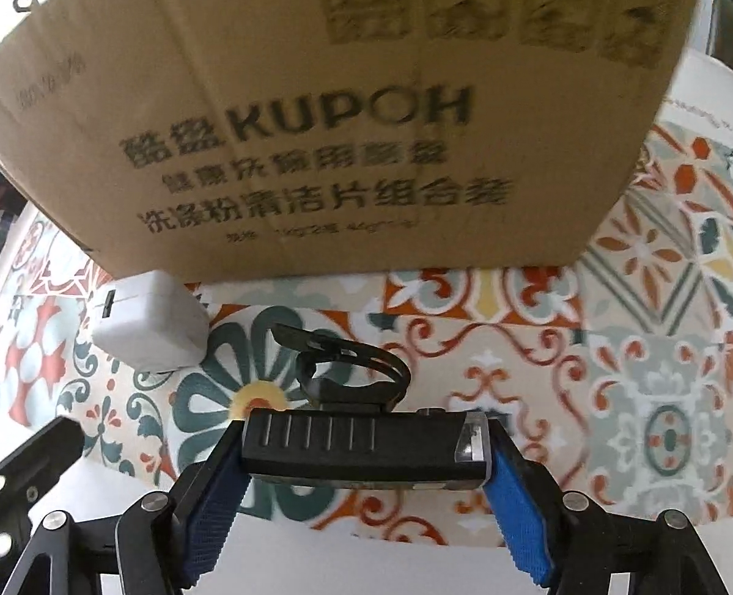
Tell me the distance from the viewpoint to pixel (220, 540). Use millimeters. 77 mm
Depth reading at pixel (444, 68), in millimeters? 78 mm
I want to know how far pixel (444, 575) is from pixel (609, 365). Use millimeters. 113 mm
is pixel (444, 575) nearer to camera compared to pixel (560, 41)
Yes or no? no
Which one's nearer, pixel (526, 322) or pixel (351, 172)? pixel (351, 172)
